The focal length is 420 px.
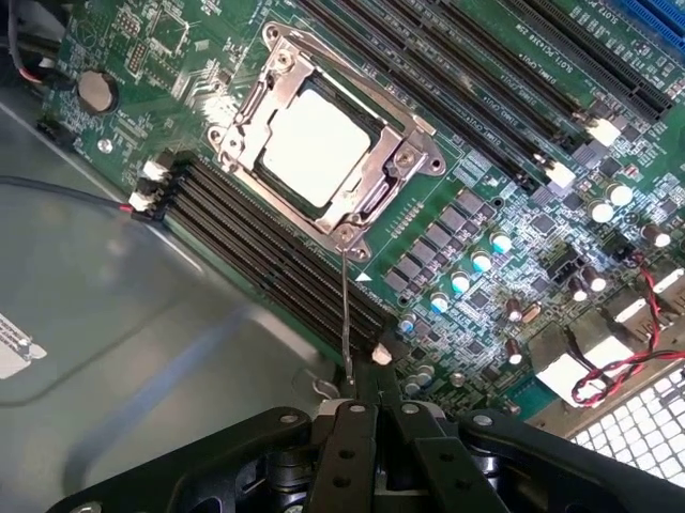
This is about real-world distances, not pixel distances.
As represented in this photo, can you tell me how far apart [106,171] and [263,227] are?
0.336 feet

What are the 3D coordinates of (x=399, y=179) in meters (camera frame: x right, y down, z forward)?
(0.027, -0.038, 0.196)

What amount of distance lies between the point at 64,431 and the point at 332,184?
141mm

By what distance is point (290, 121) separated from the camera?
19.4 centimetres

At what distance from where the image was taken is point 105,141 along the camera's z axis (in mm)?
232

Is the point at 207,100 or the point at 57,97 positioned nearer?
the point at 207,100

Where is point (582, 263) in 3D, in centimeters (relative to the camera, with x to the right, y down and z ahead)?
(10.4, 0.1, 18.0)

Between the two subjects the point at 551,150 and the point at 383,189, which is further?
the point at 383,189

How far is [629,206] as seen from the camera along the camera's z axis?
177mm

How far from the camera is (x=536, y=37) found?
16.5 centimetres

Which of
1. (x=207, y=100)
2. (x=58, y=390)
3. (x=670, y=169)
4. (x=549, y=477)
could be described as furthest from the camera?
(x=207, y=100)

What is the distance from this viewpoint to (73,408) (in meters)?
0.144

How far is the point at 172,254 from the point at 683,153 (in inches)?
9.54

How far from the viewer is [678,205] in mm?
172

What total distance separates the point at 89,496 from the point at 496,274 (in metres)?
0.178

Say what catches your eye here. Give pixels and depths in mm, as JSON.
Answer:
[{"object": "green board", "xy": [471, 172], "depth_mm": 189}, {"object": "cpu", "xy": [313, 144], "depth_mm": 195}, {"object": "thin lever", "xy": [346, 312], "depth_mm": 223}]

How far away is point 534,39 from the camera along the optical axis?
0.542ft

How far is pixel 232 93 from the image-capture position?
0.673 ft
